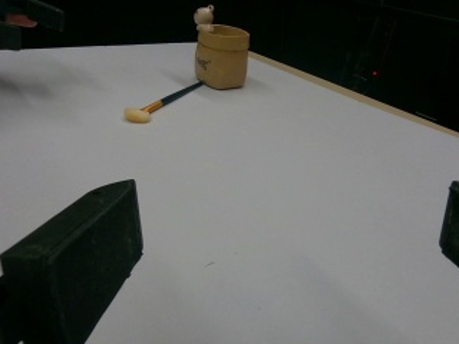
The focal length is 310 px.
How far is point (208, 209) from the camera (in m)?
0.24
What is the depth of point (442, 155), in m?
0.37
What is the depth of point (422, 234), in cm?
24.7
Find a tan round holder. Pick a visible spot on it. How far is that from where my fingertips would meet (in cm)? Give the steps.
Where the fingertips would meet: at (287, 195), depth ≈ 11.2 cm
Tan round holder: at (223, 46), depth ≈ 42.5 cm
Ahead = object depth − fingertip depth = 42.5 − 11.2 = 31.3 cm
Right of the fingertips ≈ -6.3 cm
Down from the fingertips ≈ -18.1 cm
Straight-line distance = √(ahead² + right² + down²) = √(31.3² + (-6.3)² + (-18.1)²) = 36.7 cm
